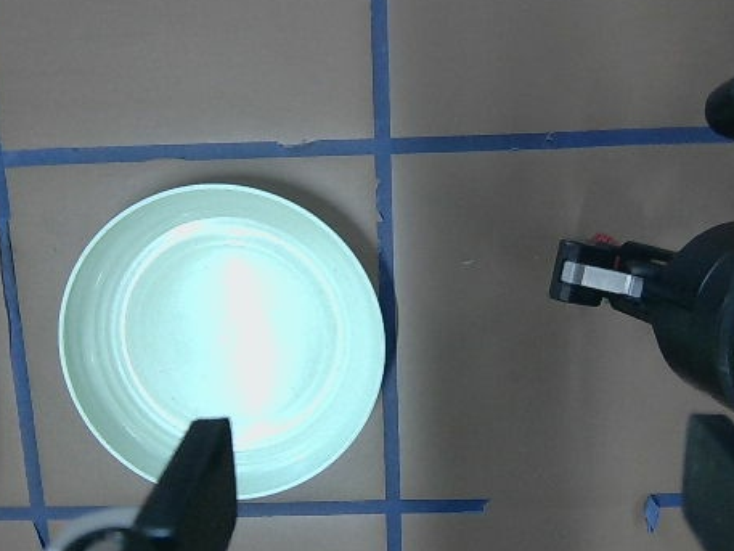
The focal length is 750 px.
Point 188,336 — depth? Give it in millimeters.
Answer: Depth: 477 millimeters.
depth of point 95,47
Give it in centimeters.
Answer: Depth: 44.5 centimeters.
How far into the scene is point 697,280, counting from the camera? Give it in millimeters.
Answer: That's 281 millimeters.
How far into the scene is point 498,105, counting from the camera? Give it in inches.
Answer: It's roughly 17.2 inches from the lens.
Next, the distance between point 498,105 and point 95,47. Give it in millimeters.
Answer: That's roughly 239 millimeters.
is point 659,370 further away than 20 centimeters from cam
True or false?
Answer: true
